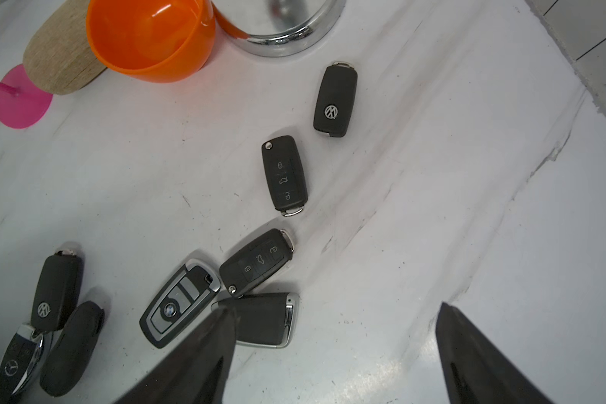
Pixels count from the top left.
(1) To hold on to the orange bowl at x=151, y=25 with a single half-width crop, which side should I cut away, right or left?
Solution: right
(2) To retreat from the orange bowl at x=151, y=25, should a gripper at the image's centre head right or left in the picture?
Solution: right
